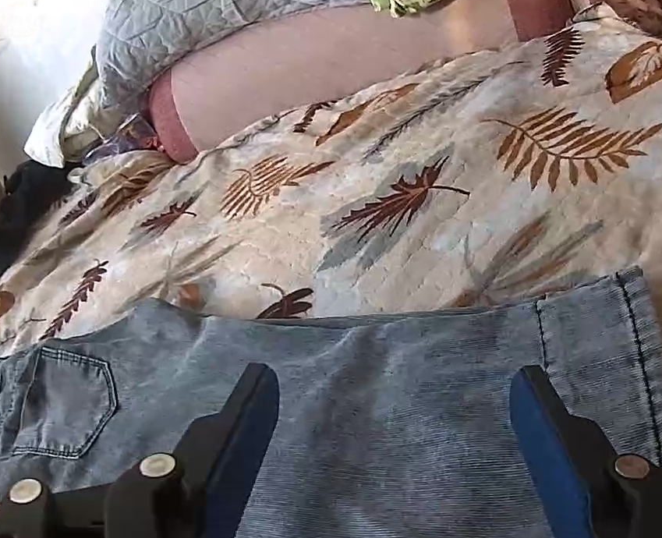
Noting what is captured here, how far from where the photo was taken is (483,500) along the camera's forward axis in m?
0.202

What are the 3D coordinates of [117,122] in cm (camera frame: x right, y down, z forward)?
(-46.3, -30.1, 91.6)

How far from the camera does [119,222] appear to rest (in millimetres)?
762

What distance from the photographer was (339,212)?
48.0 cm

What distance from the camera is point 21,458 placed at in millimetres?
349

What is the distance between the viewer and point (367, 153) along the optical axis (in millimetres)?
547

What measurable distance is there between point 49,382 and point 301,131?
1.631 ft

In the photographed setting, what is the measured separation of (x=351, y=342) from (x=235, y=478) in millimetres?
236

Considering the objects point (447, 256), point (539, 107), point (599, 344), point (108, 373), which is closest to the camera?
point (599, 344)

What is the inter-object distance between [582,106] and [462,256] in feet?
0.788

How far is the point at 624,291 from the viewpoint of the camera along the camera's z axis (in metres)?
0.223

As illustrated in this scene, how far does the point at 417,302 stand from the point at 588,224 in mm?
138

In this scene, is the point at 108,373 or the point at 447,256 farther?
the point at 108,373

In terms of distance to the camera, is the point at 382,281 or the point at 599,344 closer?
the point at 599,344

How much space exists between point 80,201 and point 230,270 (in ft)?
2.020

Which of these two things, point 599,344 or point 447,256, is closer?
point 599,344

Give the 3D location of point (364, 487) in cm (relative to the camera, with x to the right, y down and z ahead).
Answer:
(1.5, 11.7, 23.7)

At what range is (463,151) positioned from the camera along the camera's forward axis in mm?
446

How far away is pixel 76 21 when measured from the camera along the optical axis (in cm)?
103.6

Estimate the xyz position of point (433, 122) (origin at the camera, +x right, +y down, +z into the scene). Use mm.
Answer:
(119, -174, 540)

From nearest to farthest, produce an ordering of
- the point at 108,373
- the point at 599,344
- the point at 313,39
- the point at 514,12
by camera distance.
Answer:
1. the point at 599,344
2. the point at 108,373
3. the point at 514,12
4. the point at 313,39

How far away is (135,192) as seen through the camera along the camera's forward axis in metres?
0.848

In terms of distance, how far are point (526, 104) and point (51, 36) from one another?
4.183 ft
